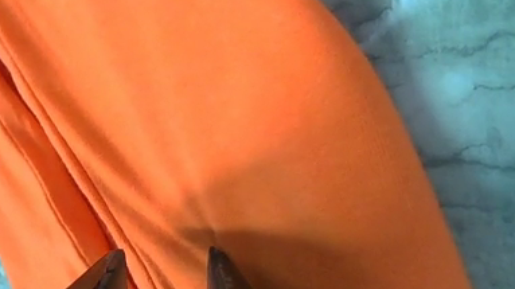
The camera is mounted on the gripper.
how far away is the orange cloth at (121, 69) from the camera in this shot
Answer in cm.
13.4cm.
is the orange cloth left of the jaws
yes
